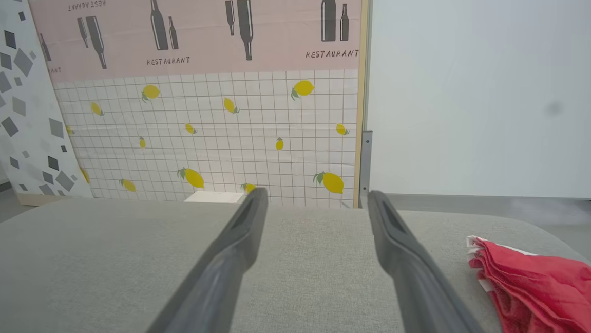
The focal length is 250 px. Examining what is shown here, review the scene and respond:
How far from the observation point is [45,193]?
1308mm

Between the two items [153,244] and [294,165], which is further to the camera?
[294,165]

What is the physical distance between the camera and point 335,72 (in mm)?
840

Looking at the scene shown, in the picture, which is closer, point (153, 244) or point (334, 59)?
point (153, 244)

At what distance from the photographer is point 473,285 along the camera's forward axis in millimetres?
281

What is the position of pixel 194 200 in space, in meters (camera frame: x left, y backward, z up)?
(0.403, -1.039, -0.136)

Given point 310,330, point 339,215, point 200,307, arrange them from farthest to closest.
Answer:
point 339,215
point 310,330
point 200,307

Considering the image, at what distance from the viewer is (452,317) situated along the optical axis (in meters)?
0.06

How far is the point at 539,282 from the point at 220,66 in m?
0.96

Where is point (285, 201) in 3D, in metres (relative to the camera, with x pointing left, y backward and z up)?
(0.037, -1.036, -0.143)

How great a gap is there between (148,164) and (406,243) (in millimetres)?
1227

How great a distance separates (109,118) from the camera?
3.502 feet

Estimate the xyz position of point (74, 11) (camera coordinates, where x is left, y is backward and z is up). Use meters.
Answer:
(0.815, -0.947, 0.573)

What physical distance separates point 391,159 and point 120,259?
93.6cm

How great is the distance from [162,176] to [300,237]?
0.94 meters

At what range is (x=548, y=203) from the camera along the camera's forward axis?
982 mm

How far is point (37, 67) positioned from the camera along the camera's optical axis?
1.05m

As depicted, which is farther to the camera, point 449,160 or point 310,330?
point 449,160

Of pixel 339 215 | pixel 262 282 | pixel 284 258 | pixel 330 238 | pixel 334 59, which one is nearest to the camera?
pixel 262 282

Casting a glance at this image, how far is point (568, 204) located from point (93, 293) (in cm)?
153.4

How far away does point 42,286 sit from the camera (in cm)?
31.7

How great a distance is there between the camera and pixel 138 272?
1.090 feet

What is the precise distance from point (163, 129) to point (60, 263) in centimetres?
76.0
